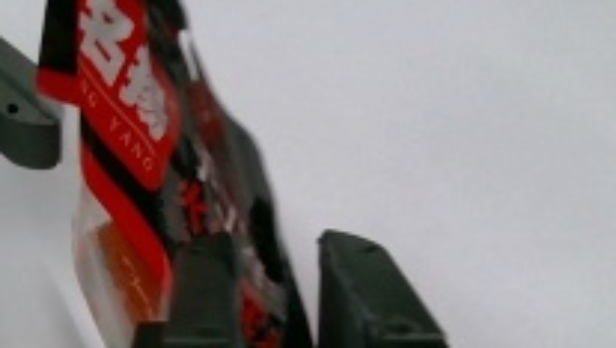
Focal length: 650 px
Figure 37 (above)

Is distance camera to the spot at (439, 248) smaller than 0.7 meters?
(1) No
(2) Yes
2
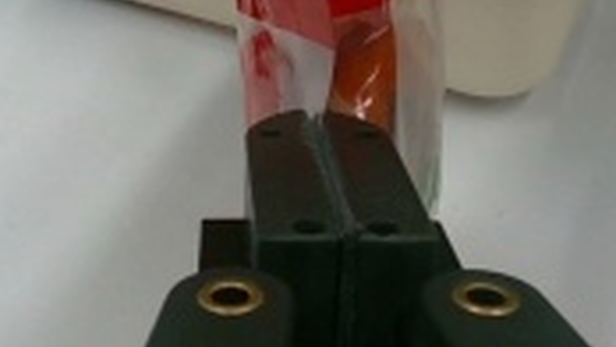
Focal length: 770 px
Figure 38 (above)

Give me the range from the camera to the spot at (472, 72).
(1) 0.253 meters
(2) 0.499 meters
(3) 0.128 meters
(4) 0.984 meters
1
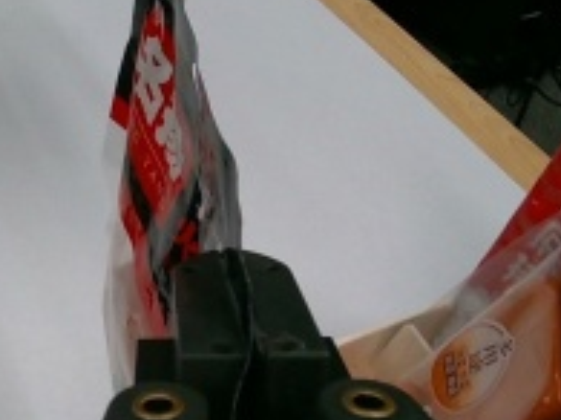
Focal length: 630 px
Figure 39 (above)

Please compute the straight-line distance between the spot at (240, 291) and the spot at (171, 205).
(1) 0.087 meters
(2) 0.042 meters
2
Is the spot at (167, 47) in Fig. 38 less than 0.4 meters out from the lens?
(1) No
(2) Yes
2
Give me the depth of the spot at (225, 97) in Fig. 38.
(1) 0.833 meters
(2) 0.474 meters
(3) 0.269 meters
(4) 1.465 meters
3
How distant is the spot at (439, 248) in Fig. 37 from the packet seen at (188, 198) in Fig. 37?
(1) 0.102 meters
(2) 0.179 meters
2
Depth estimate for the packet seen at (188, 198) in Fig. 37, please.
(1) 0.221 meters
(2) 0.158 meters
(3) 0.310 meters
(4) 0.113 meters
4
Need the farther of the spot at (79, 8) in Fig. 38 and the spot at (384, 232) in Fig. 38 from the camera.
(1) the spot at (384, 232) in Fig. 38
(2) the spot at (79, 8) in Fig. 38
2
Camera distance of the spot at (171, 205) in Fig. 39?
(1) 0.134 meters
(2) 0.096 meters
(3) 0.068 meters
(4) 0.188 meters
1
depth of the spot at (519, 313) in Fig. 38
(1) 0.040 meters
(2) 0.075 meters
2
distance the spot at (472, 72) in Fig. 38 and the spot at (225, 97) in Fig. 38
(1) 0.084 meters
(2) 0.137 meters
1
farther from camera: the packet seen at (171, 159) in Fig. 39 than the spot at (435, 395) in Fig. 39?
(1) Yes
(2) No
2
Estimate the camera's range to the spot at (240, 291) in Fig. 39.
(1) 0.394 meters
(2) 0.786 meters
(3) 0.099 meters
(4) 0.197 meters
3
